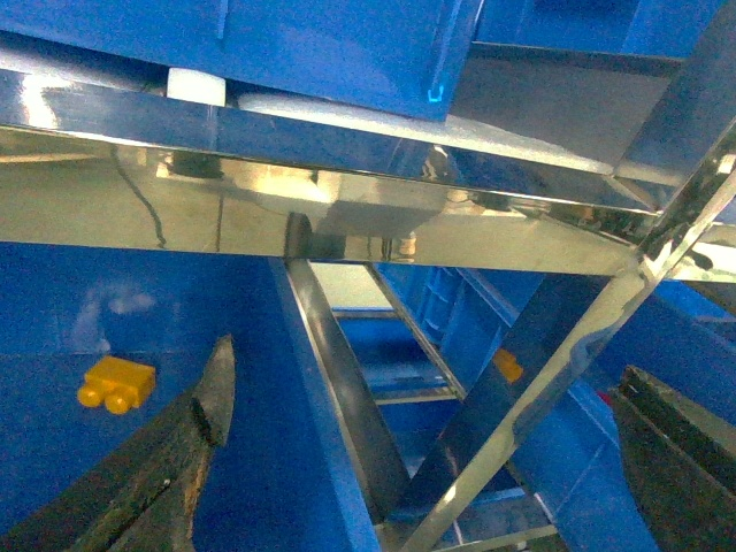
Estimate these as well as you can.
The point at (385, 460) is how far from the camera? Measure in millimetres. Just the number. 516
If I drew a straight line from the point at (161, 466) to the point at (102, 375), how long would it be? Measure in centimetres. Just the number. 52.7
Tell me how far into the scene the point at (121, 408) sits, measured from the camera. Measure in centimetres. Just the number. 50.6
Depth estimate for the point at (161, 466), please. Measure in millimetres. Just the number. 74
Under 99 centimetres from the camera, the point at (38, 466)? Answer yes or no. yes
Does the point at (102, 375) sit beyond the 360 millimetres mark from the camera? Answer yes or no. yes
